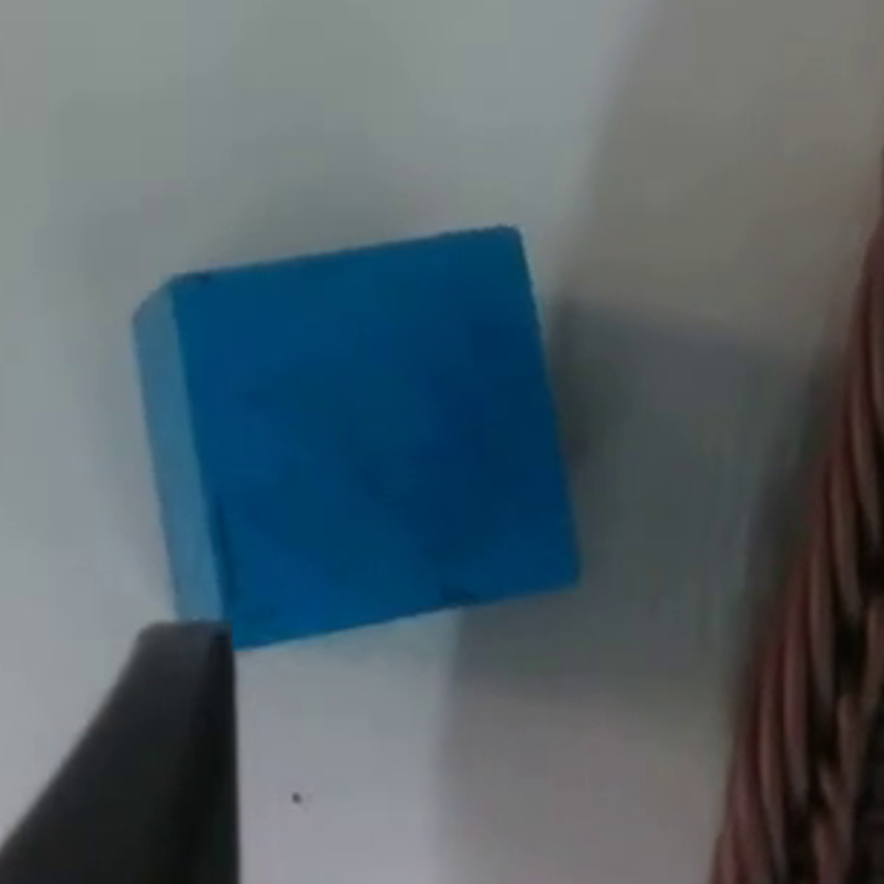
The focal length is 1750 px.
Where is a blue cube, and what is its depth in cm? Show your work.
Pixel: (357, 437)
Edges: (323, 254), (384, 622)
Span in the image = √((384 − 323)² + (622 − 254)²) = 373 px
Physical span ≈ 4.8 cm
Depth = focal length × physical span ÷ span in the image = 1750 × 4.8 ÷ 373 = 22.5 cm
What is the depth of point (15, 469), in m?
0.269
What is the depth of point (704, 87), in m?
0.299
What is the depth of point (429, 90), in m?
0.290
